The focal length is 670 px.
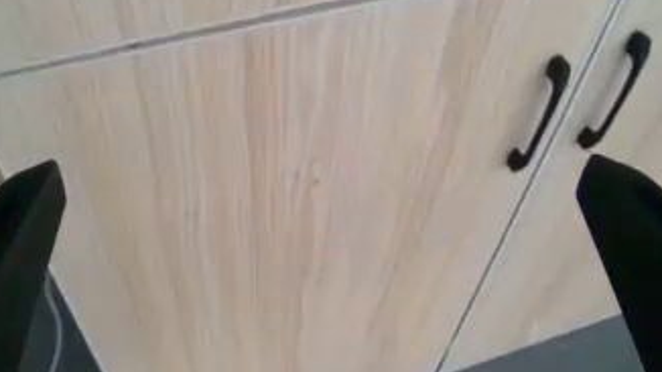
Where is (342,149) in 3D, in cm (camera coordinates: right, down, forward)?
(0.9, -2.9, 54.3)

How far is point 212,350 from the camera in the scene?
744mm

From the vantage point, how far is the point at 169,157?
1.507 feet

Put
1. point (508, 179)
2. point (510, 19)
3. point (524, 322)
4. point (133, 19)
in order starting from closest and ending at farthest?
point (133, 19) < point (510, 19) < point (508, 179) < point (524, 322)

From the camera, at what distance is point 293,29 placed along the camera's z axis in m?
0.412

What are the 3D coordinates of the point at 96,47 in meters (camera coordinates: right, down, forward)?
(-0.128, -0.076, 0.358)

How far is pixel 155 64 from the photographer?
385 mm

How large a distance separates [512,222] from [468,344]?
0.342 m

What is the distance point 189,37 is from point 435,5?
6.75 inches

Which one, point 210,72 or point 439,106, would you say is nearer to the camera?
point 210,72

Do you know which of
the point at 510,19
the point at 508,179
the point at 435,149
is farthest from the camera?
the point at 508,179

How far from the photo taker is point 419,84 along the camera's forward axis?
516mm

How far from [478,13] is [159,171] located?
0.823ft

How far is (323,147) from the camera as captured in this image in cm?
52.8

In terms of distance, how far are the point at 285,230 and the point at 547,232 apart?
0.389m

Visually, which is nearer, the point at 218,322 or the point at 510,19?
the point at 510,19

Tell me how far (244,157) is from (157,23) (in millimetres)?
154

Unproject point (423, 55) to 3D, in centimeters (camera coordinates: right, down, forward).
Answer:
(6.6, -9.4, 49.1)

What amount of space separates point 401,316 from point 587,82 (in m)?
0.413

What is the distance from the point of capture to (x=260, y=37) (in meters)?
0.406

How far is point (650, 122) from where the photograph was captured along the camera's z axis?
75.4cm

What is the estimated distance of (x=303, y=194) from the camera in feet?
1.881

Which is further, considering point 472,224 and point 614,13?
point 472,224
